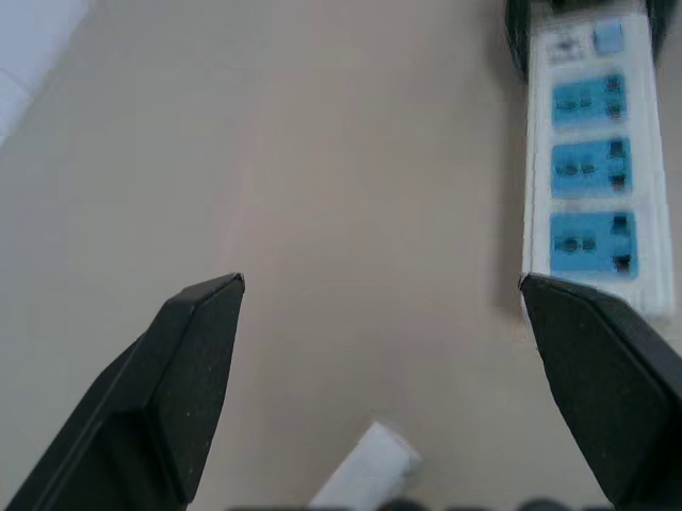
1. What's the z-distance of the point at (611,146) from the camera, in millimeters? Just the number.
194
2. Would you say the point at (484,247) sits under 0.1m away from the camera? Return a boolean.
false
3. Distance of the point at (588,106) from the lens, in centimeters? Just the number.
20.7
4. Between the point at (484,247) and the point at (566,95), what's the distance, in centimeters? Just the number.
8.9
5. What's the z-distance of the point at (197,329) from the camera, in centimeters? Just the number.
7.3
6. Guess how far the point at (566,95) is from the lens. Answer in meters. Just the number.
0.215
